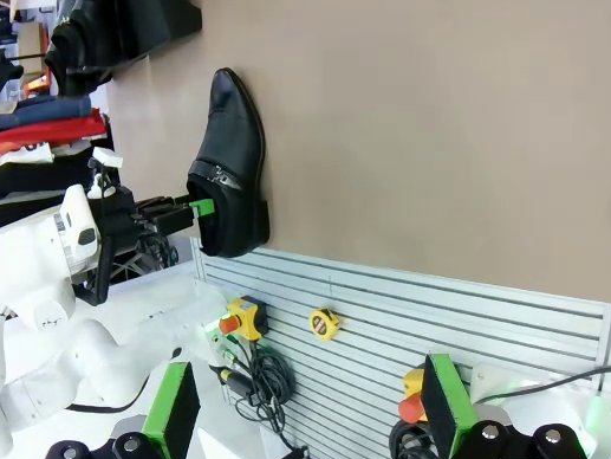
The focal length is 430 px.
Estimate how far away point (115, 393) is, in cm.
80.6
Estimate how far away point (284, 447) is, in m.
1.08
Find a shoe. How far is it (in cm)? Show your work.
Pixel: (227, 166)
Edges: (221, 69), (230, 257)
Apparent span = sqrt((230 - 221)^2 + (257 - 69)^2) = 188 px
Real span ≈ 27.9 cm
Distance = focal length * real span / apparent span = 430 * 27.9 / 188 = 63.8 cm
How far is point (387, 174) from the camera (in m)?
0.46
